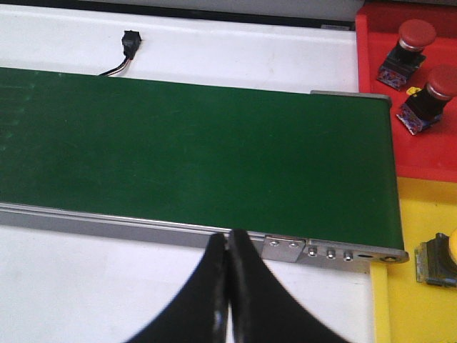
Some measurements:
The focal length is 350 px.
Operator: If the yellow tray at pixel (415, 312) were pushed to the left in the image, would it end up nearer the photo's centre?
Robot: Yes
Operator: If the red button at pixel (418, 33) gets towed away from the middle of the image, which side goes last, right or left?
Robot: Left
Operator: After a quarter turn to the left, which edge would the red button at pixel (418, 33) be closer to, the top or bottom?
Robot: Top
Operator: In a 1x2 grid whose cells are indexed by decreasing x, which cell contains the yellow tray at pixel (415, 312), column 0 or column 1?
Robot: Column 0
